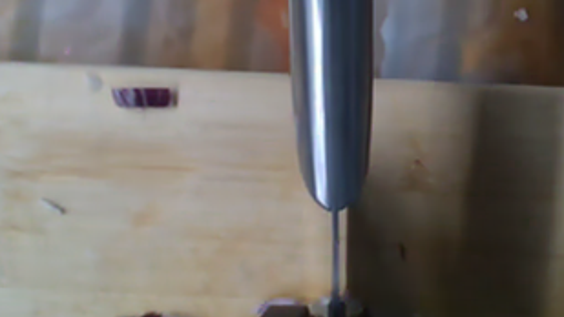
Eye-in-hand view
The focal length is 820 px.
<question>Point (285,183) — depth?
[A] 2418 millimetres
[B] 585 millimetres
[C] 288 millimetres
[D] 1189 millimetres</question>
<answer>[C] 288 millimetres</answer>
<question>Report the depth value at point (41,170).
[A] 87 millimetres
[B] 296 millimetres
[C] 161 millimetres</question>
<answer>[B] 296 millimetres</answer>
<question>What's the spatial distance between point (41,170) and point (552,226)?
[A] 177 millimetres
[B] 289 millimetres</question>
<answer>[A] 177 millimetres</answer>
<question>What distance is point (188,252) from the camera at?
[A] 467 millimetres
[B] 291 millimetres
[C] 182 millimetres
[D] 749 millimetres</question>
<answer>[B] 291 millimetres</answer>
<question>Point (285,183) from point (511,48), distance?
[A] 60 millimetres
[B] 98 millimetres
[C] 158 millimetres</question>
<answer>[B] 98 millimetres</answer>
<question>depth from camera for point (238,110)
[A] 657 millimetres
[B] 436 millimetres
[C] 192 millimetres
[D] 289 millimetres</question>
<answer>[D] 289 millimetres</answer>
<question>I want to know how far point (168,217) is from point (238,110).
[A] 25 millimetres
[B] 77 millimetres
[C] 14 millimetres
[D] 44 millimetres</question>
<answer>[D] 44 millimetres</answer>
<question>Check: point (552,226) nearer than 100 millimetres to camera?
[A] Yes
[B] No</question>
<answer>[B] No</answer>
